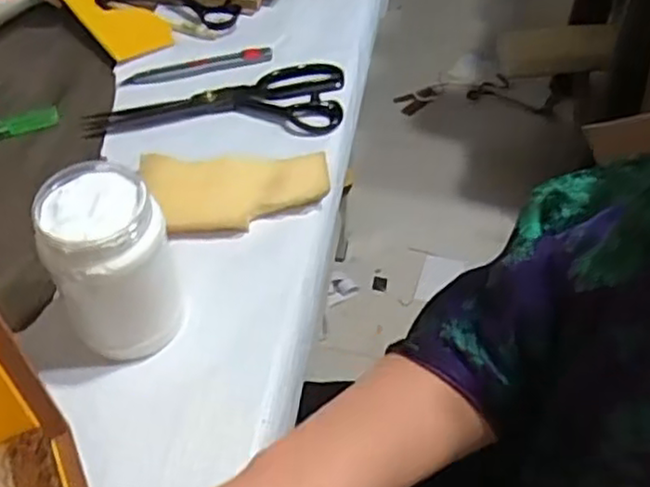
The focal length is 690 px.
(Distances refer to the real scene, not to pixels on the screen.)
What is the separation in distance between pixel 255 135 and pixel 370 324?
30.61 inches

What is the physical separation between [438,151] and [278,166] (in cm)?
117.4

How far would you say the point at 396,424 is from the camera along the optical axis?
353 millimetres

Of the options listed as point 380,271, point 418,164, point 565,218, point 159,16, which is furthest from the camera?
point 418,164

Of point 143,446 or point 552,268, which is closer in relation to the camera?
point 552,268

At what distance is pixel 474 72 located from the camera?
1.831 metres

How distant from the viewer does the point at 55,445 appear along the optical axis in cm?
41.5

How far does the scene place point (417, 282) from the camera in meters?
1.442

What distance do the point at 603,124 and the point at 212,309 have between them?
84.9 cm

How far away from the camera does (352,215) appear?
1.516 m

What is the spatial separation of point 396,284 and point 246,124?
2.768 ft

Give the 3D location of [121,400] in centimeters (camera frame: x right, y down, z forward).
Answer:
(-14.0, 10.8, 47.7)

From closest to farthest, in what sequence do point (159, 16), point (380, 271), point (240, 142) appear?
1. point (240, 142)
2. point (159, 16)
3. point (380, 271)

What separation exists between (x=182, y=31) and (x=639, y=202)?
556 millimetres

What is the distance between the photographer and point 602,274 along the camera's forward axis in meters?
0.339

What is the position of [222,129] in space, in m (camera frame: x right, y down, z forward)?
(-0.097, -0.107, 0.652)

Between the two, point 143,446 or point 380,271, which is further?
point 380,271

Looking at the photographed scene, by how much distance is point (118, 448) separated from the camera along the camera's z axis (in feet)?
1.515

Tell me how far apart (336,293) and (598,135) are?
0.568m

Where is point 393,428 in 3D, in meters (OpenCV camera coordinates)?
(0.034, 0.094, 0.350)

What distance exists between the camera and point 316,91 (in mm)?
672

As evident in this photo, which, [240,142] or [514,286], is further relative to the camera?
[240,142]

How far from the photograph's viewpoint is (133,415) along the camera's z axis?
0.475 metres
